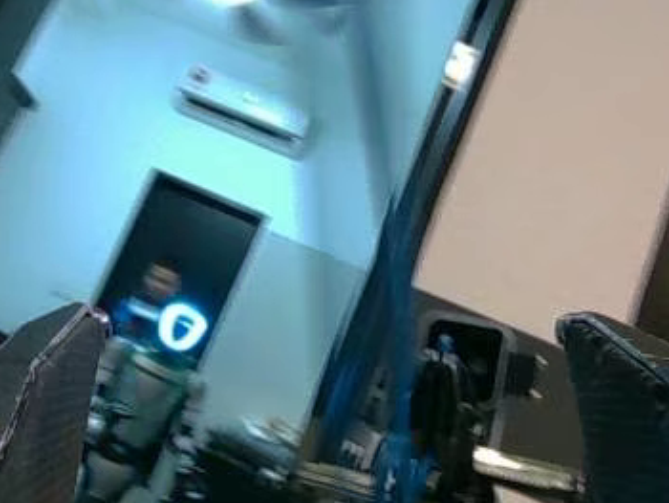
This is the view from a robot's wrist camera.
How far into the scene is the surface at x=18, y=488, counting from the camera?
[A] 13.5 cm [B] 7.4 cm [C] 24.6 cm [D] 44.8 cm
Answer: [B] 7.4 cm
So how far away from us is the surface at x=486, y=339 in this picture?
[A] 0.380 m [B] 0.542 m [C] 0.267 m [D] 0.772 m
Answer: [A] 0.380 m
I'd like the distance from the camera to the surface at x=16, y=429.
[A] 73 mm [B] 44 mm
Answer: [A] 73 mm
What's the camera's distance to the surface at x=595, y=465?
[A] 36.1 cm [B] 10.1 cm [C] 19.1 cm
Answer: [B] 10.1 cm
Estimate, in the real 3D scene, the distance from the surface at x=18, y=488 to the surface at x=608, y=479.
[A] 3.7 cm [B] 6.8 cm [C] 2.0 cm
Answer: [B] 6.8 cm
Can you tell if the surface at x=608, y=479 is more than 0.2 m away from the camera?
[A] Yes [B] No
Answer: [B] No
